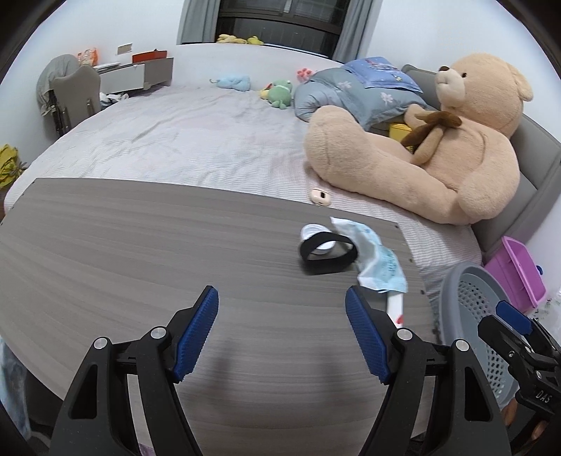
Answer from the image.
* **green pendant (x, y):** No green pendant in this image.
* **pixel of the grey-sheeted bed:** (175, 140)
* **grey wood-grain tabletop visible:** Yes.
